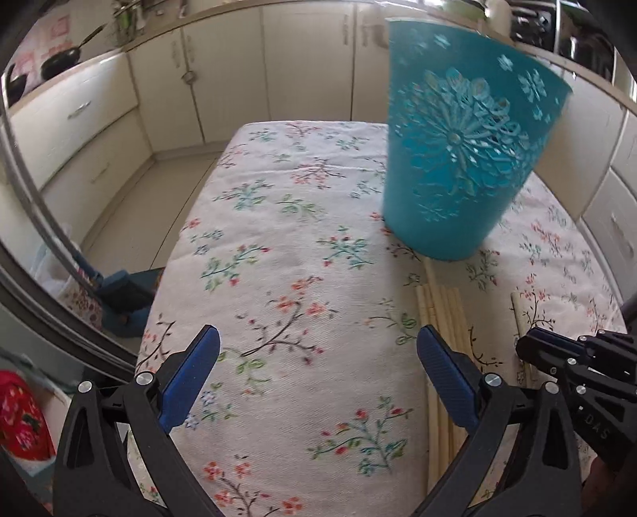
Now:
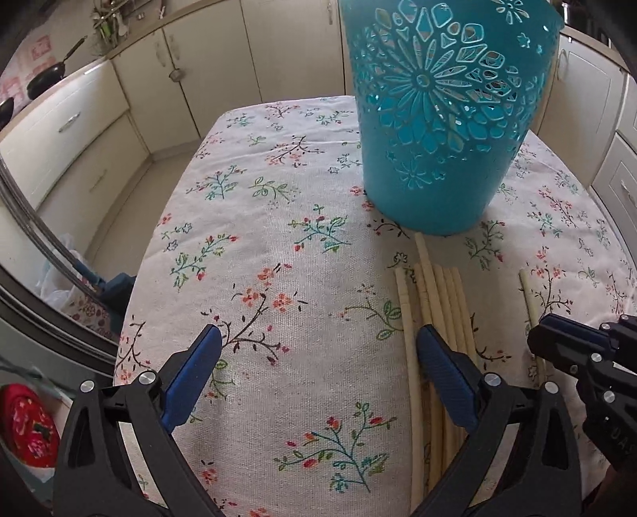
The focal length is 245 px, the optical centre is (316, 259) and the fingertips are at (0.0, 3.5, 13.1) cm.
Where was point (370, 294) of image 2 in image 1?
[389, 307]
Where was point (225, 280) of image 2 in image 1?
[259, 288]
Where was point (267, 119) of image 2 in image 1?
[289, 137]
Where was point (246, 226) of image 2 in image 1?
[277, 239]
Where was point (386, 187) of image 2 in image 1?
[406, 217]
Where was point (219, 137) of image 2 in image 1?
[243, 149]
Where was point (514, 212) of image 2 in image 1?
[508, 243]
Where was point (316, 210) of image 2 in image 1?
[341, 230]
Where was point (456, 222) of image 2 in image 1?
[461, 250]
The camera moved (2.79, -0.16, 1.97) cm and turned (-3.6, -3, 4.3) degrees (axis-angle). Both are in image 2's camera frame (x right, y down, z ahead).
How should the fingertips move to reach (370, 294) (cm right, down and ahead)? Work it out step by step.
Same point in image 1: (389, 307)
Lens distortion: too large to triangulate
Estimated depth ≈ 13.2 cm
Right of the camera = (x - centre x) · depth / focal length = (370 - 316) · 13.2 / 245 = 2.9 cm
Down from the camera = (y - centre y) · depth / focal length = (294 - 259) · 13.2 / 245 = 1.9 cm
From the fingertips = (right, down, depth) - fingertips = (2.9, 1.9, 13.2) - (0.0, 3.5, 13.1) = (2.9, -1.6, 0.1) cm
Would the fingertips close on that exact spot? maybe
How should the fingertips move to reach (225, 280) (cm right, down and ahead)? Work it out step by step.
Same point in image 1: (259, 288)
Lens distortion: too large to triangulate
Estimated depth ≈ 14.4 cm
Right of the camera ≈ -5.7 cm
Down from the camera ≈ 1.3 cm
From the fingertips = (right, down, depth) - fingertips = (-5.7, 1.3, 14.4) - (0.0, 3.5, 13.1) = (-5.7, -2.2, 1.3) cm
Would the fingertips close on that exact spot? no
